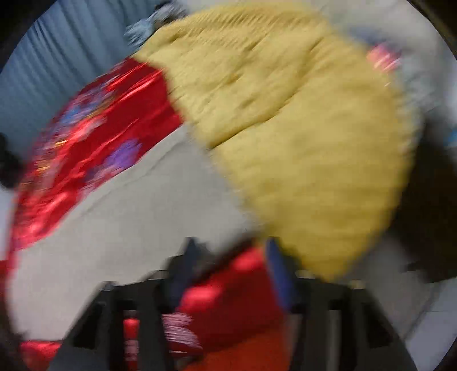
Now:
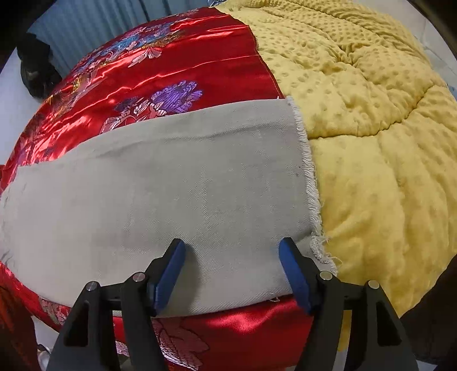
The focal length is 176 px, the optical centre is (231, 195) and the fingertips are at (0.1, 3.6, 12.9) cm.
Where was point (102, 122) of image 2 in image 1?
[77, 192]
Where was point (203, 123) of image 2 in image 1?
[145, 167]
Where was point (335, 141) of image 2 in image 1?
[237, 137]
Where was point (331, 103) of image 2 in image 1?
[229, 111]
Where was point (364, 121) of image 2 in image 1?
[258, 111]
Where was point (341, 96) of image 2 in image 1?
[238, 100]
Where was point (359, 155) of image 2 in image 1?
[256, 138]
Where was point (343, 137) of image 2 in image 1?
[244, 131]
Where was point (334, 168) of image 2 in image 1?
[237, 156]
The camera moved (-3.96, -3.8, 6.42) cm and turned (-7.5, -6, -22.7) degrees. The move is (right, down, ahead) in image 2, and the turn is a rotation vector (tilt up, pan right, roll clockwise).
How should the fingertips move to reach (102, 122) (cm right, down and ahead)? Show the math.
In image 1: (77, 192)
Lens distortion: too large to triangulate
Estimated depth ≈ 18.9 cm
Right of the camera ≈ -18.7 cm
Down from the camera ≈ -10.7 cm
From the fingertips = (right, down, depth) - fingertips = (-18.7, -10.7, 18.9) - (0.1, 3.6, 12.9) = (-18.8, -14.3, 6.0) cm
Between the fingers? no
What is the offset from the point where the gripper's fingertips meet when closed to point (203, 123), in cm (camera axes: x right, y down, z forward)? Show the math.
In image 1: (145, 167)
Lens distortion: too large to triangulate
Estimated depth ≈ 14.6 cm
Right of the camera ≈ -2.4 cm
Down from the camera ≈ -6.4 cm
From the fingertips = (right, down, depth) - fingertips = (-2.4, -6.4, 14.6) - (0.1, 3.6, 12.9) = (-2.5, -10.0, 1.7) cm
Between the fingers? no
